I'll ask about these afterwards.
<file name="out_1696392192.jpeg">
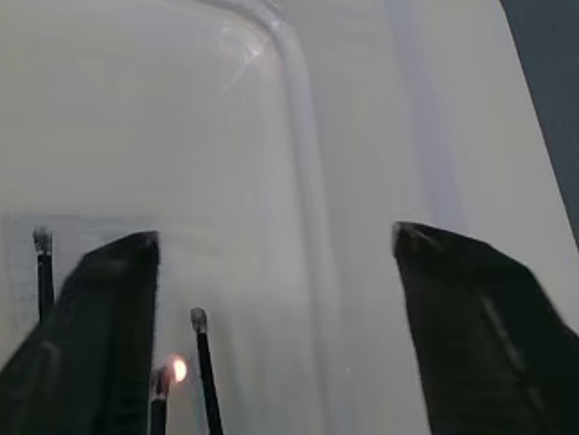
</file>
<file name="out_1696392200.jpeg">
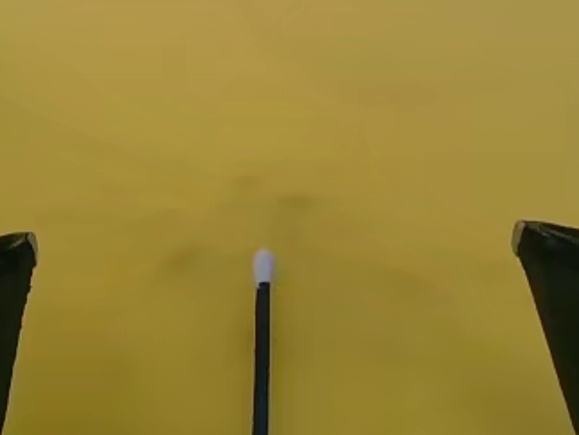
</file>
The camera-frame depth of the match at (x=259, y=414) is 12.6 cm.
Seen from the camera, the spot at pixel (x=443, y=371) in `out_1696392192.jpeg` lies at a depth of 8.6 cm.
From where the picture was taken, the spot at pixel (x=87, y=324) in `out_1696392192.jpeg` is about 7.1 cm away.
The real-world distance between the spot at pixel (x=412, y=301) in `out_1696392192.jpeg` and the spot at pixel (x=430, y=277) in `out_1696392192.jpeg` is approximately 1.0 cm.
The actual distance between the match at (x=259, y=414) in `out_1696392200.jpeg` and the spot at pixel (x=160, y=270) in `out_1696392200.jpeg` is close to 3.5 cm.
